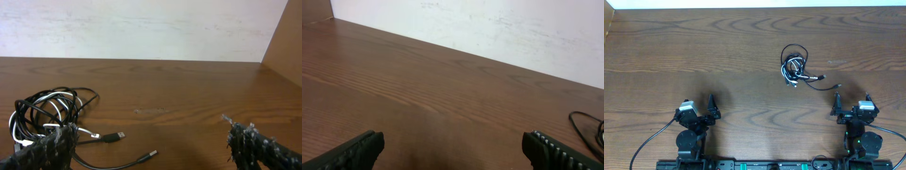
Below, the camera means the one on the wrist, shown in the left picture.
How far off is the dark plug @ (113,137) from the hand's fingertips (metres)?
around 0.214 metres

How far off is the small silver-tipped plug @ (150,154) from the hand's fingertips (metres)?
around 0.188 metres

